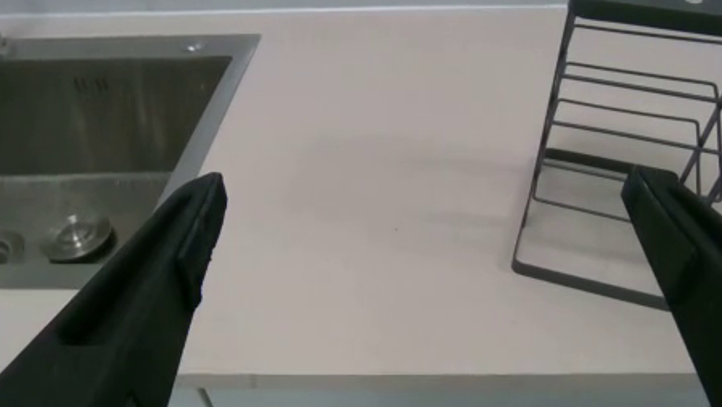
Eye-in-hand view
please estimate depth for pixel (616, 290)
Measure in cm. It's 35.0 cm away.
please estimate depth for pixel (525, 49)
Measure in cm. It's 63.4 cm away.
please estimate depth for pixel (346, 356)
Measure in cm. It's 33.5 cm away.
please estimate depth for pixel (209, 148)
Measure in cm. It's 51.2 cm away.
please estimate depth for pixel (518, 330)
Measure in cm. It's 34.1 cm away.
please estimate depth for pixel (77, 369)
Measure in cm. It's 7.5 cm away.
